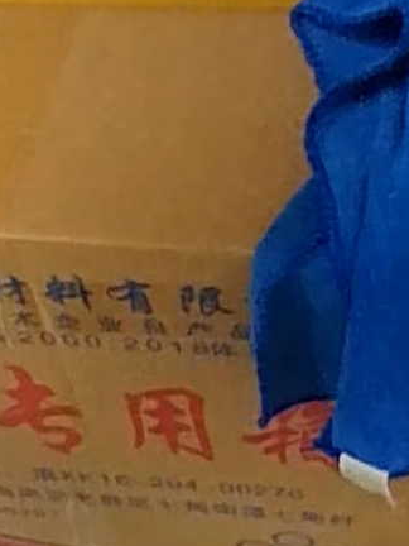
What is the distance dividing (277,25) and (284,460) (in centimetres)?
26.4

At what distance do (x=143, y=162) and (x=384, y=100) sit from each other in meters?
0.125

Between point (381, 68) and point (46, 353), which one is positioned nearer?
point (381, 68)

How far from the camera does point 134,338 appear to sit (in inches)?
20.96

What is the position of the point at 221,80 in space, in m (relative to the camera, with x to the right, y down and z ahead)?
(0.009, -0.104, 0.545)

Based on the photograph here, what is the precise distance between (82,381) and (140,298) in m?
0.102

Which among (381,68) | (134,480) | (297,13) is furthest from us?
(134,480)

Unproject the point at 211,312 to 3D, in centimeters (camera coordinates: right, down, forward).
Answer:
(0.4, 2.0, 50.2)

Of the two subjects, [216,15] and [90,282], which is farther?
[216,15]

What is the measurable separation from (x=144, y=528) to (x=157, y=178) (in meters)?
0.340

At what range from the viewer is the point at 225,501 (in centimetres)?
68.6

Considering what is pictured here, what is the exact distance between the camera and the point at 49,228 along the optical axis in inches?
19.03

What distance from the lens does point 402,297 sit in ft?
1.462

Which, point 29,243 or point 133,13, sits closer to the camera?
point 29,243

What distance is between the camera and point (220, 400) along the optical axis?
1.899 feet

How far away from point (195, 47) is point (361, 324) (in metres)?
0.200

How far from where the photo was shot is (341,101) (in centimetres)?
48.5

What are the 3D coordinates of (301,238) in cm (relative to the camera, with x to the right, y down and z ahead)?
(4.4, -1.6, 45.3)

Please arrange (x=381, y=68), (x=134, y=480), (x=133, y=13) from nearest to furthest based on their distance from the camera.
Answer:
(x=381, y=68), (x=133, y=13), (x=134, y=480)

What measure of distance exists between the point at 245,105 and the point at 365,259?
12.5 centimetres

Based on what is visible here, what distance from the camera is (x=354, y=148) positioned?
1.539ft

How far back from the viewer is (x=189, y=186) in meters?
0.495

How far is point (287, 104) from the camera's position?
51.1cm
